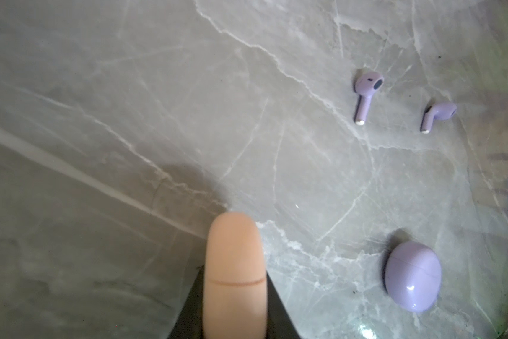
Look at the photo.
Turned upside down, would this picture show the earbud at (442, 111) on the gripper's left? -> yes
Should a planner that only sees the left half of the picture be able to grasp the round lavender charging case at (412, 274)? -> no
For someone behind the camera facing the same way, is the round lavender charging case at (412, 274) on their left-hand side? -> no
